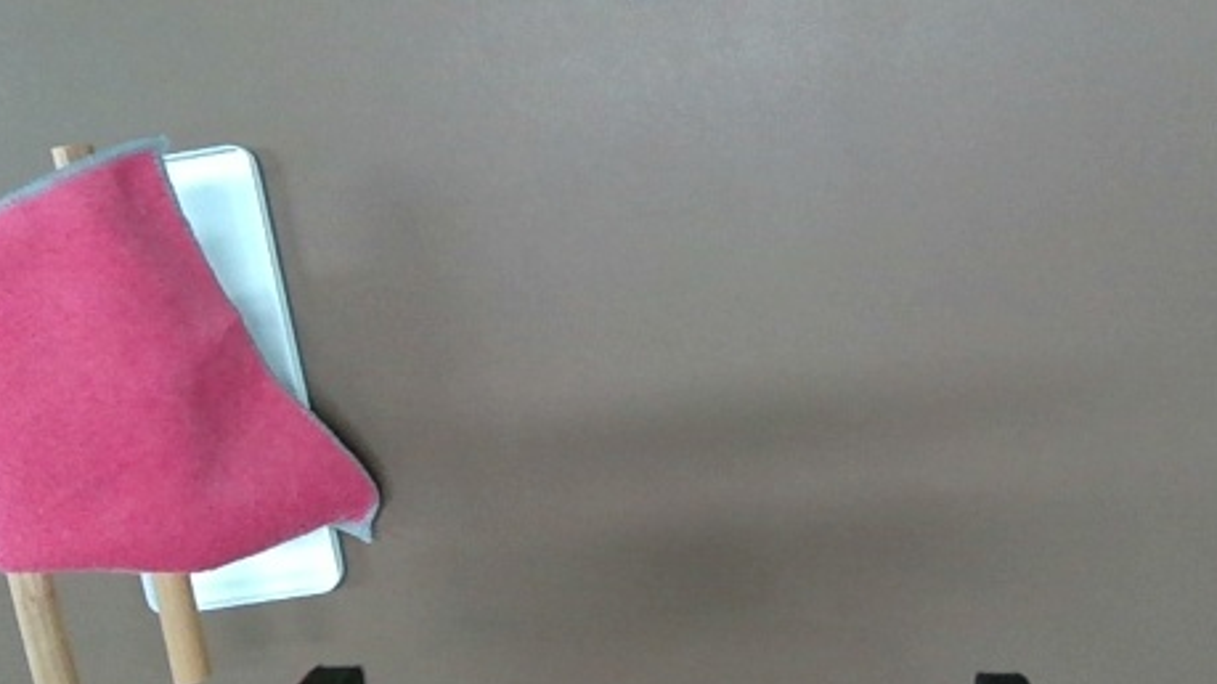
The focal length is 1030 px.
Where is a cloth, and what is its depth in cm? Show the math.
Pixel: (123, 436)
Edge pixels: (78, 164), (187, 571)
Size in pixels = sqrt((187 - 78)^2 + (571 - 164)^2) = 421 px
True size: about 18.5 cm
Depth = focal length * true size / size in pixels = 1030 * 18.5 / 421 = 45.3 cm
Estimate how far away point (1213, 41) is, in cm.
52.0
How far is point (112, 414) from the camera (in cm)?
43.4
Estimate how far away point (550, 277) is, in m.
0.540
